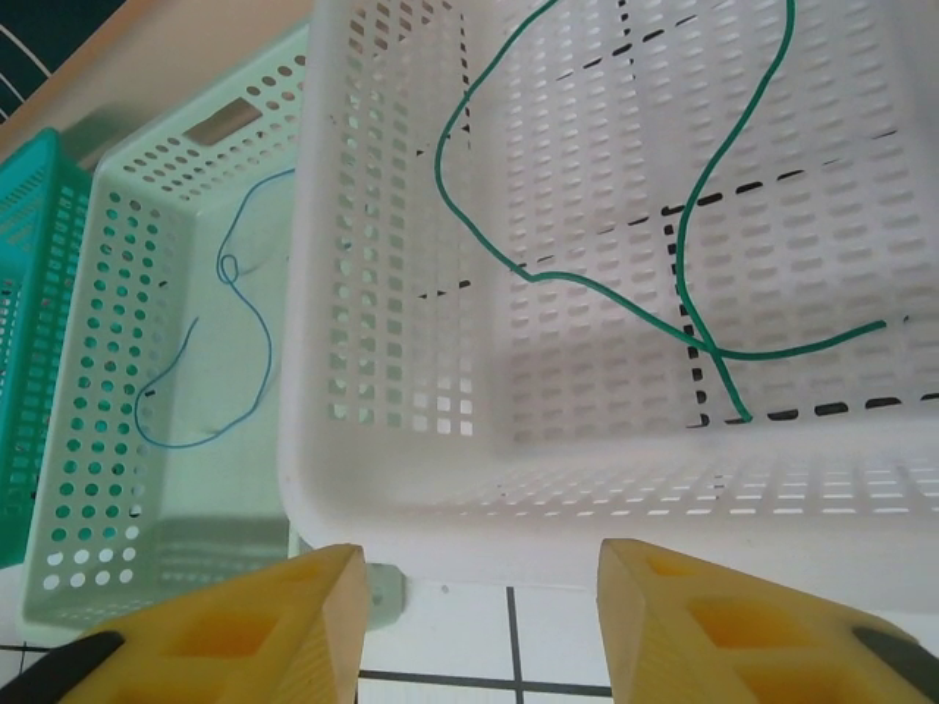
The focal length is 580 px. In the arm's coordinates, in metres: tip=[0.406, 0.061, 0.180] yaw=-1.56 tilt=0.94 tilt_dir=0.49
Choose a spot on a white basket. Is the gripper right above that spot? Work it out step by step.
White basket: pixel (439, 484)
Spot straight below the gripper: (710, 560)
Offset right in the picture ≈ -0.089 m
Offset up in the picture ≈ 0.031 m
Picture right, in the arm's axes = (cos(yaw), sin(yaw)) = (cos(-1.56), sin(-1.56)) = (0.011, -1.000)
Picture up, in the arm's axes = (-sin(yaw), cos(yaw)) = (1.000, 0.011)
Move = offset right × picture right + offset up × picture up = -0.089 × (0.011, -1.000) + 0.031 × (1.000, 0.011) = (0.030, 0.089) m
New position = tip + move = (0.406, 0.061) + (0.030, 0.089) = (0.436, 0.150) m
Distance to move = √(0.030² + 0.089²) = 0.094 m
Lined up (within 0.02 m)? 0.094 ≥ 0.02, so no
